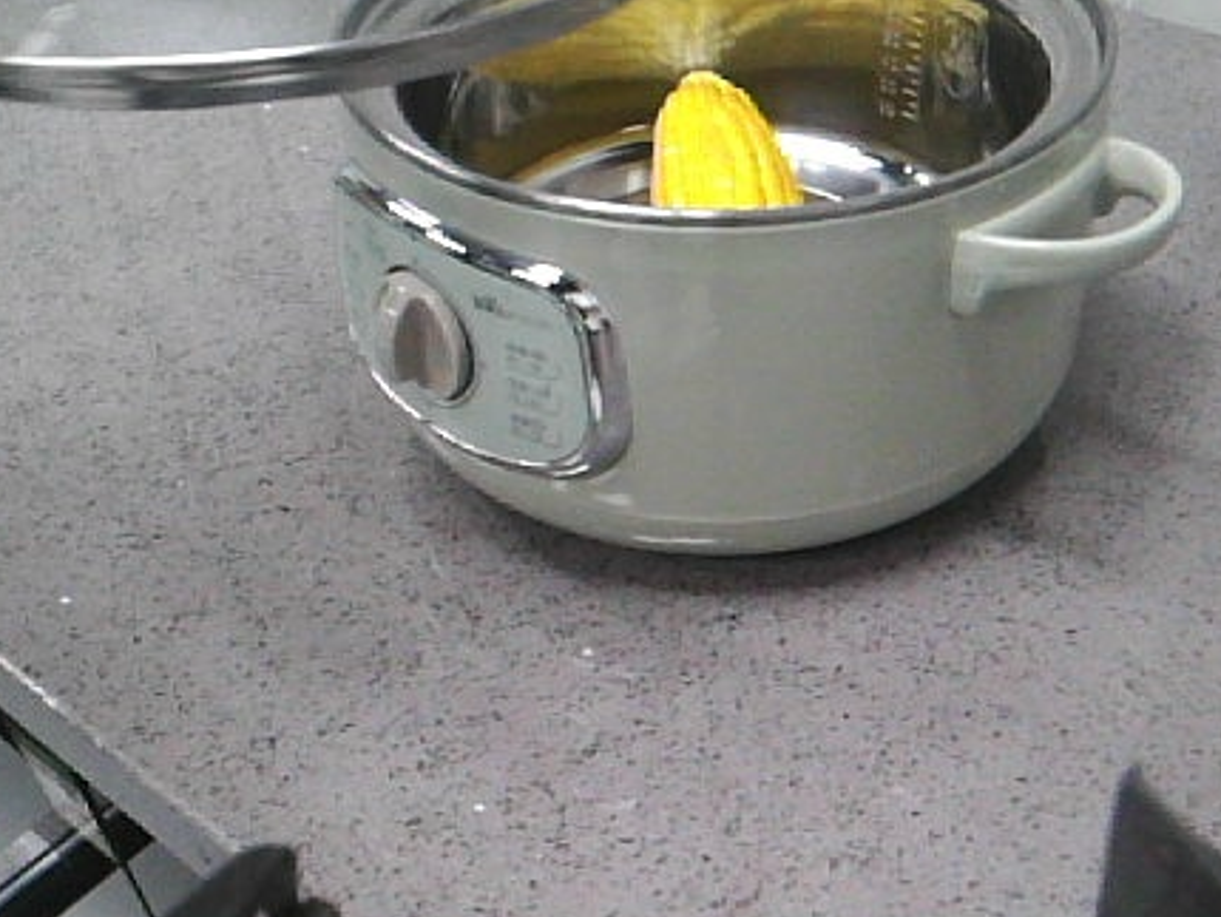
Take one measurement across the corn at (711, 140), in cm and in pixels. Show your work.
True span ~ 4.4 cm
Opposite edges: (654, 140), (776, 140)
Span in pixels = 776 - 654 = 122 px
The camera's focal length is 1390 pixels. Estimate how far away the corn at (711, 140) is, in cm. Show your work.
Distance from the camera = focal length * true span / span in pixels = 1390 * 4.4 / 122 = 50.1 cm
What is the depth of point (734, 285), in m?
0.360
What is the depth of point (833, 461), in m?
0.404
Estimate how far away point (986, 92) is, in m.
0.484
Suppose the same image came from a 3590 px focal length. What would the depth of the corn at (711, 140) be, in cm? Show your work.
Distance from the camera = focal length * true span / span in pixels = 3590 * 4.4 / 122 = 129.5 cm
